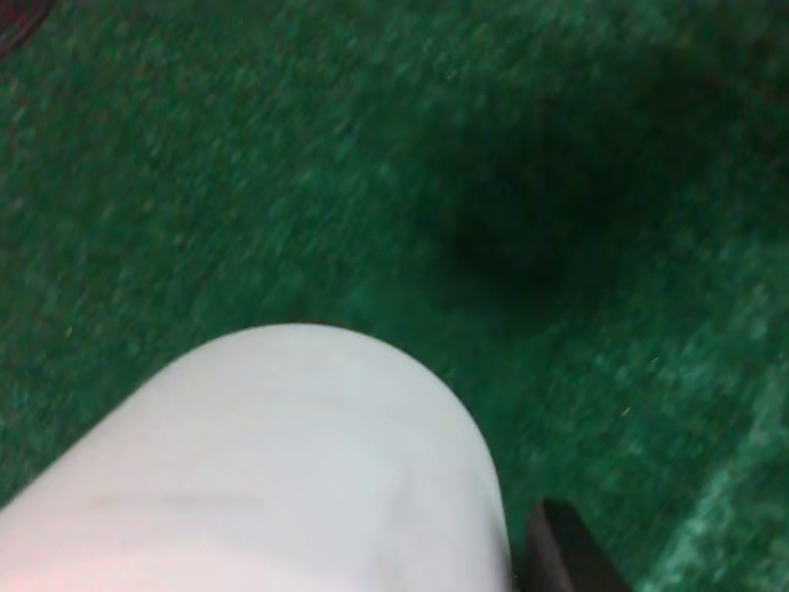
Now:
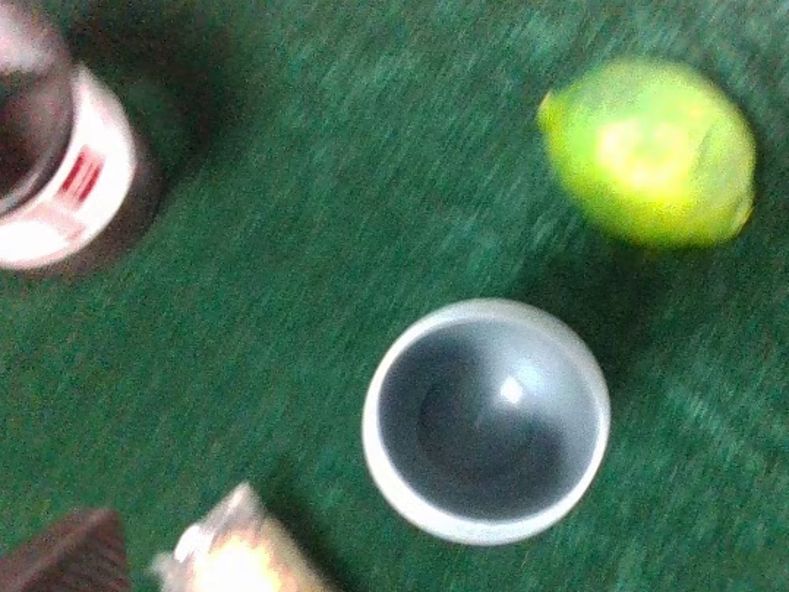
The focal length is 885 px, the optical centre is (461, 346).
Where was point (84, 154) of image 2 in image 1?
out of view
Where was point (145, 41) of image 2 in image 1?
out of view
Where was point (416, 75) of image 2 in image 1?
out of view
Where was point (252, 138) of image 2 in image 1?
out of view
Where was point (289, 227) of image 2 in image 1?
out of view
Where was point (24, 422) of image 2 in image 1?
out of view
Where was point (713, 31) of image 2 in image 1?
out of view
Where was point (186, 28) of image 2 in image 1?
out of view
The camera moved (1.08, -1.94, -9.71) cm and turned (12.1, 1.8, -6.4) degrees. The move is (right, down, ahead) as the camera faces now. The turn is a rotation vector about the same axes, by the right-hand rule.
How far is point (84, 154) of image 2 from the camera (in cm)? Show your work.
In image 1: out of view, so can't triangulate
Estimated depth ~ 30.7 cm
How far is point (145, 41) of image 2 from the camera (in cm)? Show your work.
In image 1: out of view, so can't triangulate
Estimated depth ~ 38.1 cm
